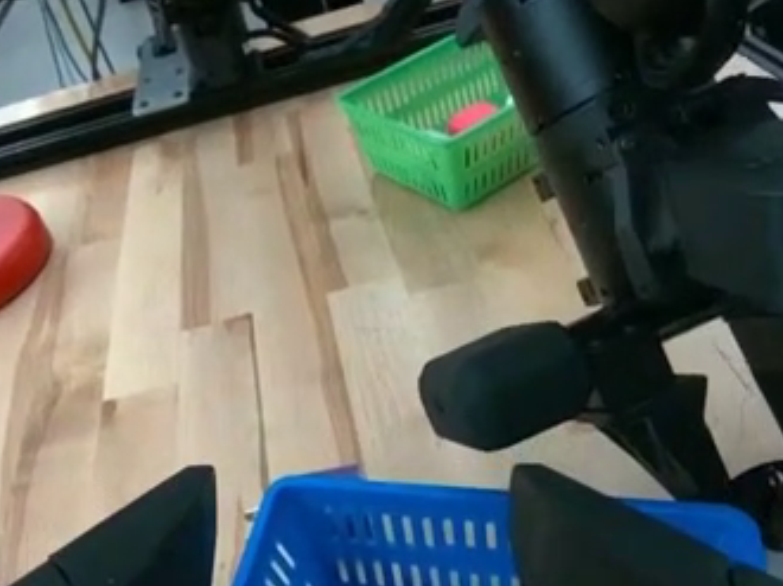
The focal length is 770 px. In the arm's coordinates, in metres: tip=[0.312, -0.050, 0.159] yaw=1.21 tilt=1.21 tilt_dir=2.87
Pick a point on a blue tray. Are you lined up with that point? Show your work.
Blue tray: pixel (357, 542)
Spot straight below the gripper: below the picture
Error right in the picture ≈ -0.023 m
Error up in the picture ≈ 0.094 m
Picture right, in the arm's axes = (cos(yaw), sin(yaw)) = (cos(1.21), sin(1.21)) = (0.353, 0.936)
Picture up, in the arm's axes = (-sin(yaw), cos(yaw)) = (-0.936, 0.353)
Move = error right * picture right + error up * picture up = -0.023 * (0.353, 0.936) + 0.094 * (-0.936, 0.353) = (-0.096, 0.012) m
New position = tip + move = (0.312, -0.050) + (-0.096, 0.012) = (0.216, -0.038) m
Length of the move = sqrt((-0.096)^2 + 0.012^2) = 0.097 m
Lined up (within 0.02 m)? 0.097 >= 0.02, so no
